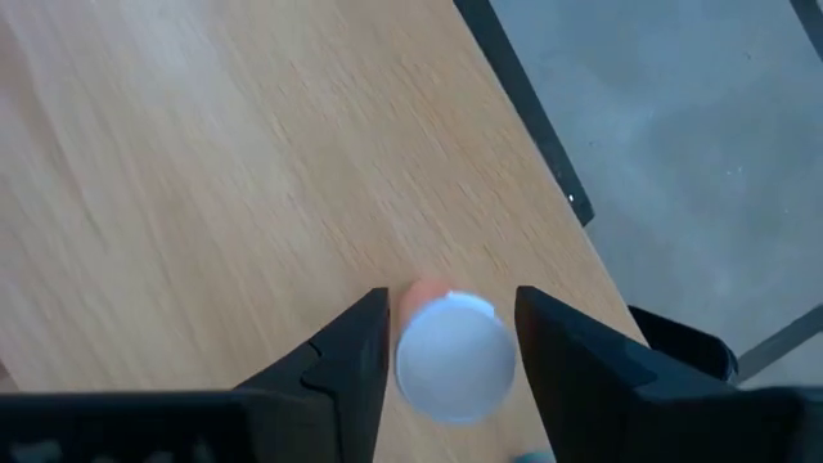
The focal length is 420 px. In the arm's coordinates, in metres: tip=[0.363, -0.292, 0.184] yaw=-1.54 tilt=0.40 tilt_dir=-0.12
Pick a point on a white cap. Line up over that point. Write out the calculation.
White cap: pixel (455, 346)
Spot straight below the gripper: (460, 303)
Offset right in the image ≈ -0.004 m
Offset up in the image ≈ -0.007 m
Image right, in the arm's axes = (cos(yaw), sin(yaw)) = (cos(-1.54), sin(-1.54)) = (0.031, -1.000)
Image up, in the arm's axes = (-sin(yaw), cos(yaw)) = (1.000, 0.031)
Move = offset right × image right + offset up × image up = -0.004 × (0.031, -1.000) + (-0.007) × (1.000, 0.031) = (-0.007, 0.004) m
Goal = tip + move = (0.363, -0.292) + (-0.007, 0.004) = (0.356, -0.288) m
Distance to move = √((-0.007)² + 0.004²) = 0.008 m
Lined up before moving (within 0.02 m)? 0.008 < 0.02, so yes
